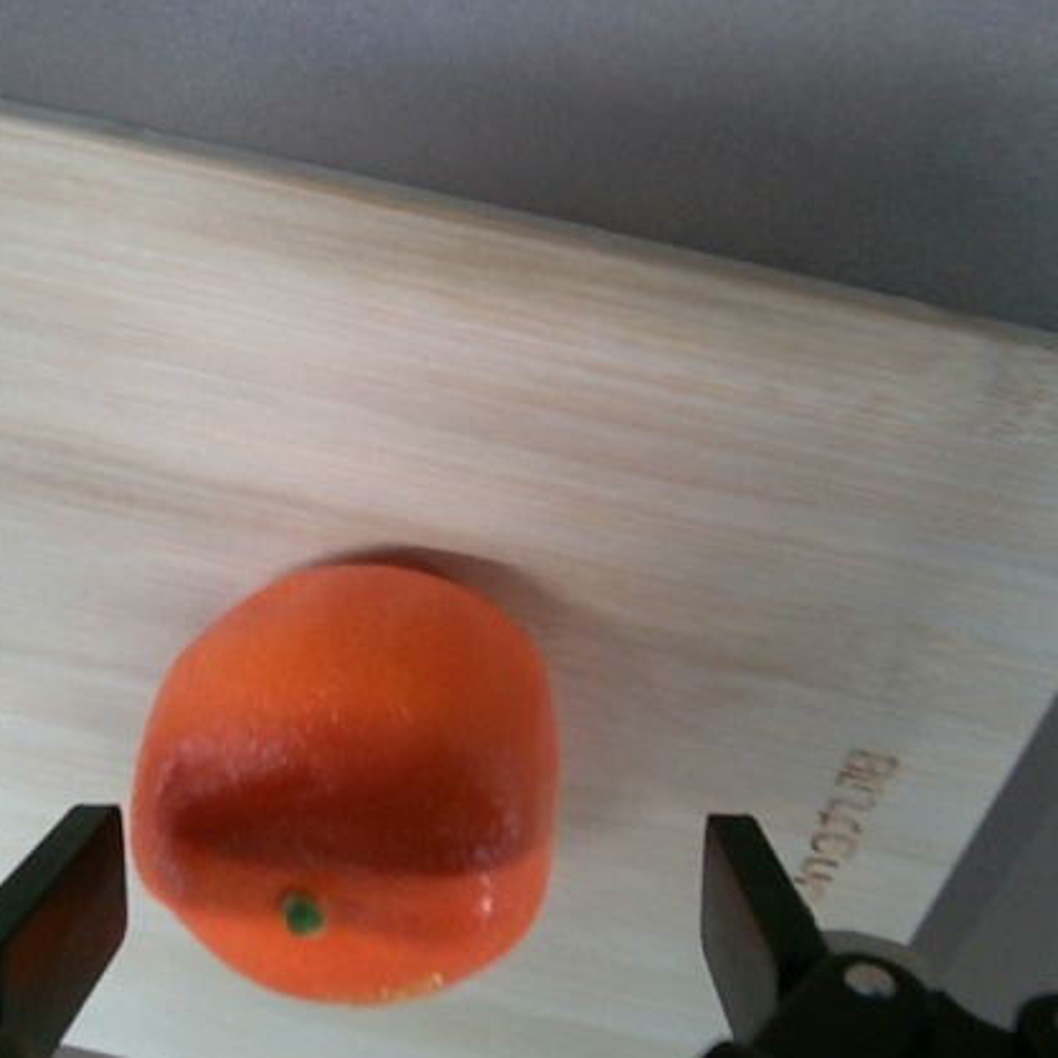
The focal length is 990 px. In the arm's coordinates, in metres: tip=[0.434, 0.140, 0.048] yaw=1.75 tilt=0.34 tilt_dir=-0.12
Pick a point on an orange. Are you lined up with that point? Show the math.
Orange: at (348, 780)
Going straight down, the gripper lands at: (415, 867)
Error right in the picture ≈ -0.007 m
Error up in the picture ≈ 0.027 m
Picture right, in the arm's axes = (cos(yaw), sin(yaw)) = (cos(1.75), sin(1.75)) = (-0.178, 0.984)
Picture up, in the arm's axes = (-sin(yaw), cos(yaw)) = (-0.984, -0.178)
Move = error right × picture right + error up × picture up = -0.007 × (-0.178, 0.984) + 0.027 × (-0.984, -0.178) = (-0.025, -0.012) m
Target = tip + move = (0.434, 0.140) + (-0.025, -0.012) = (0.409, 0.128) m
Distance to move = √((-0.025)² + (-0.012)²) = 0.028 m
Lined up (within 0.02 m)? 0.028 ≥ 0.02, so no
